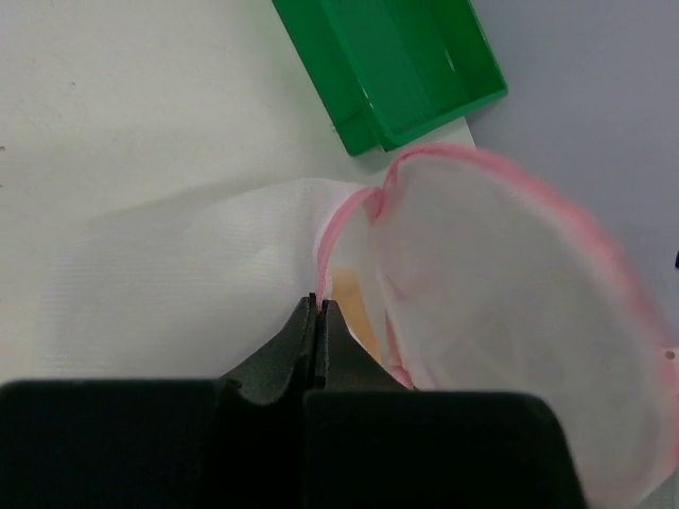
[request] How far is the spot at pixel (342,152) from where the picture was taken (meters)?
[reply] 0.437 m
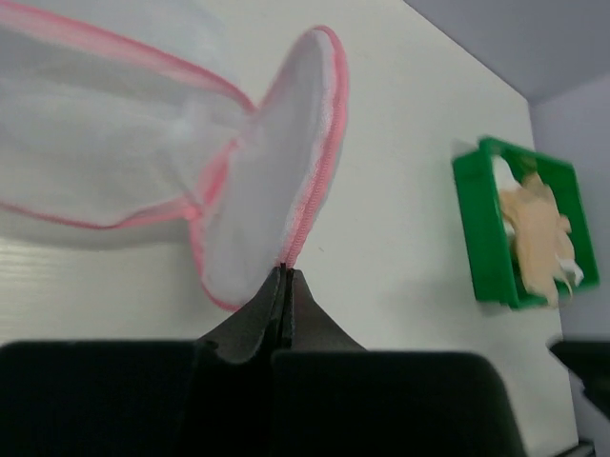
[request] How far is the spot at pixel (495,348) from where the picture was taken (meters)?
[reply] 0.554 m
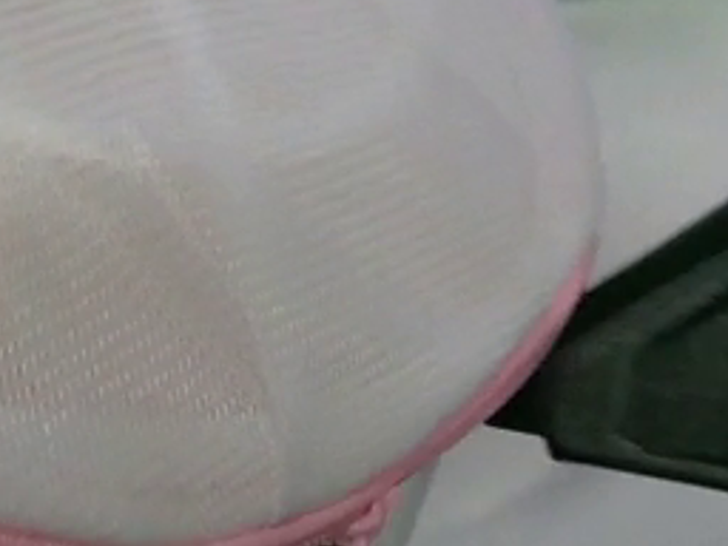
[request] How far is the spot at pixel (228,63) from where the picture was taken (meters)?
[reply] 0.119 m
